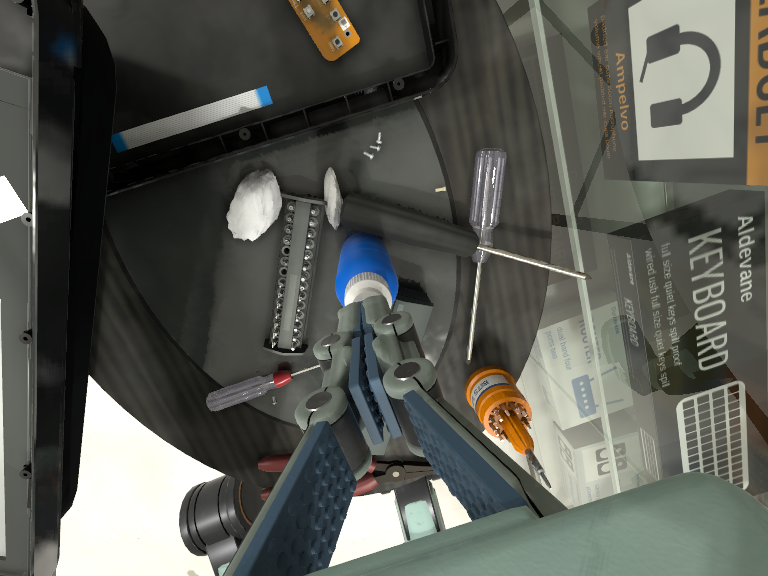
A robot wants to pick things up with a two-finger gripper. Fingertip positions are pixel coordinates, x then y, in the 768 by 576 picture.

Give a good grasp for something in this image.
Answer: [[368, 244], [391, 189]]

